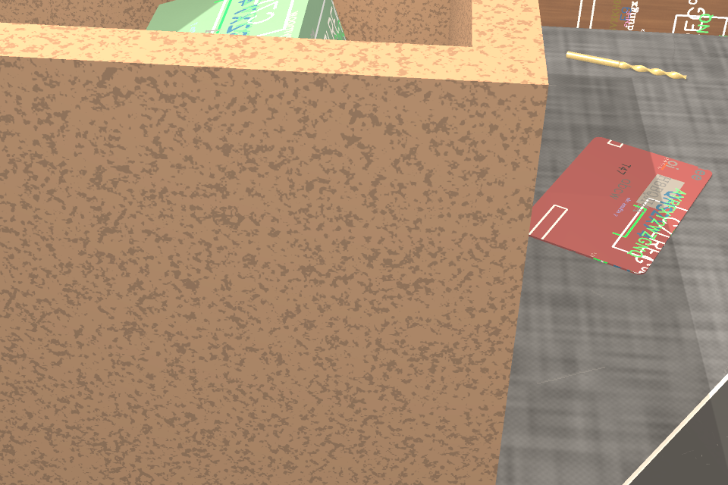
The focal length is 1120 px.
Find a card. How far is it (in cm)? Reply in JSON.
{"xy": [617, 204], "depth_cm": 45.6}
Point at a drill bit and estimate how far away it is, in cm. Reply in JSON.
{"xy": [621, 64], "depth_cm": 55.4}
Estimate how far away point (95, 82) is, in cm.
18.8
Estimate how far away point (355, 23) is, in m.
0.448
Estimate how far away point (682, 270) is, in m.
0.423
